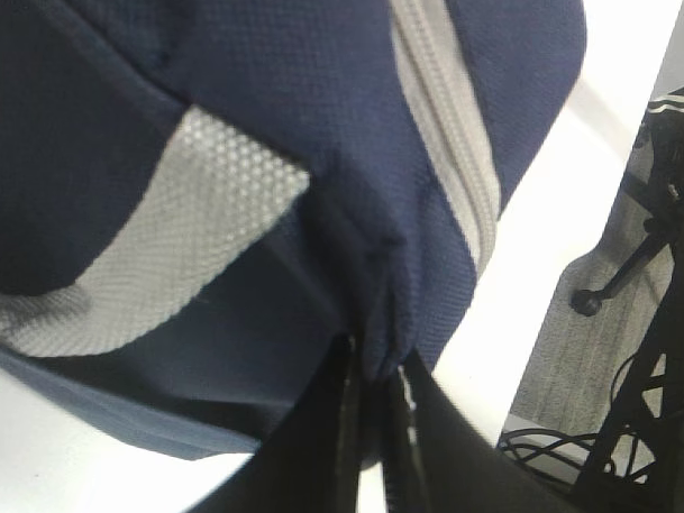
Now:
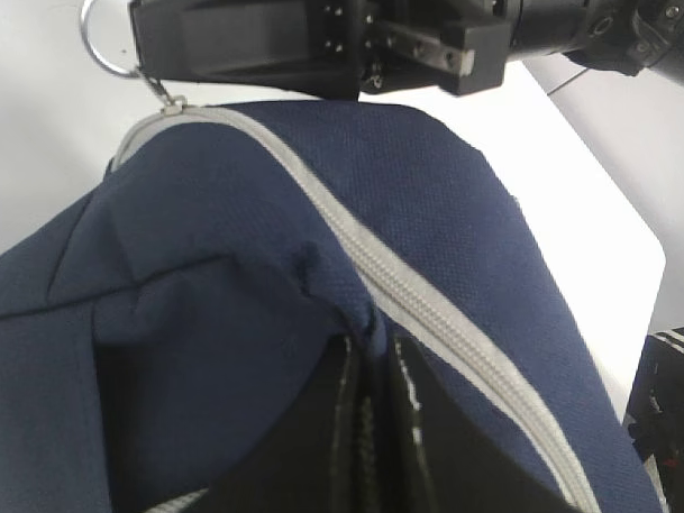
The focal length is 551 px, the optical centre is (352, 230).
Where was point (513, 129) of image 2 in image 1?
out of view
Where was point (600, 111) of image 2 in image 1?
out of view
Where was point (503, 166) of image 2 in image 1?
out of view
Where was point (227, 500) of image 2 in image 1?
on the gripper
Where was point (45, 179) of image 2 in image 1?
out of view
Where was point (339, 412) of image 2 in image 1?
on the gripper
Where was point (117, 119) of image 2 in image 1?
out of view
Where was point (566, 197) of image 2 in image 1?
out of view
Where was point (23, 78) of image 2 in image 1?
out of view
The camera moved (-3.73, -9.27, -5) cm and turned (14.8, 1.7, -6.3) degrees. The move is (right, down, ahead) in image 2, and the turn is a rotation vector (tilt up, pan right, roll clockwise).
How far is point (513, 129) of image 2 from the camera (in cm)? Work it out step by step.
In image 1: out of view, so can't triangulate
Estimated depth ≈ 62.6 cm
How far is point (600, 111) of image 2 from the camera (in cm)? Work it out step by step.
In image 1: out of view, so can't triangulate
Estimated depth ≈ 71.7 cm
